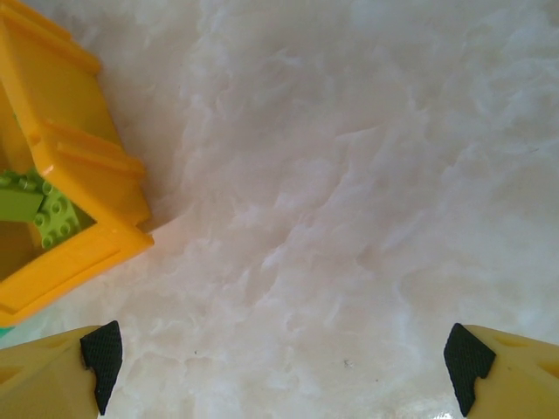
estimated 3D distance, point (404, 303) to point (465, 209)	0.056 m.
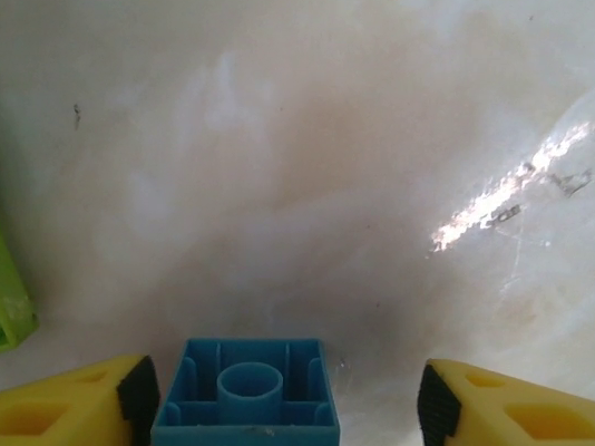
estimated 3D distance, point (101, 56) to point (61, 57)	0.008 m.
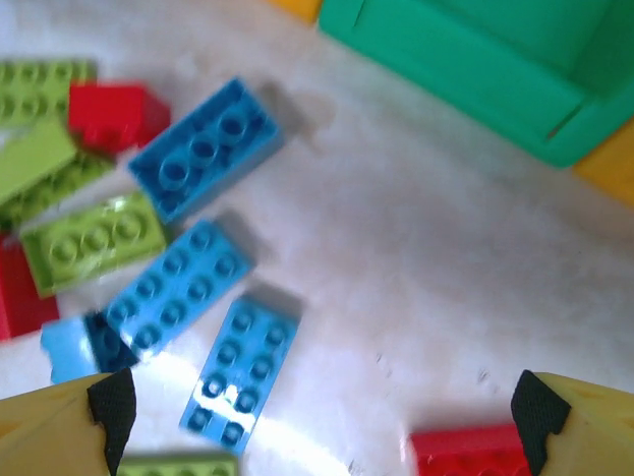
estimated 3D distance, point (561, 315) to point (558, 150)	0.083 m.
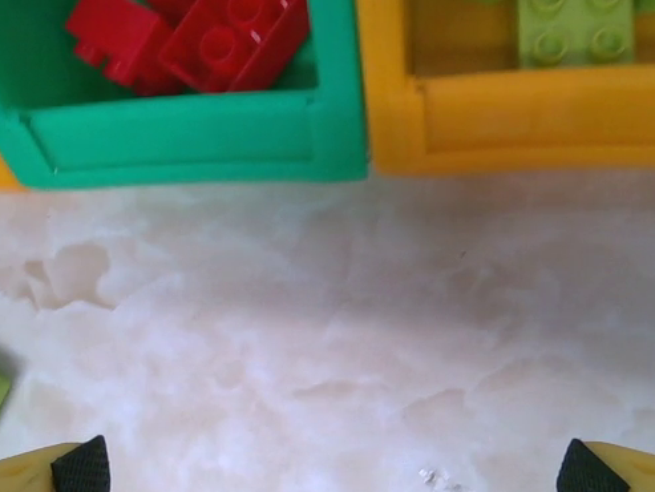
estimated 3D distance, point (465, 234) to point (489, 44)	0.065 m.
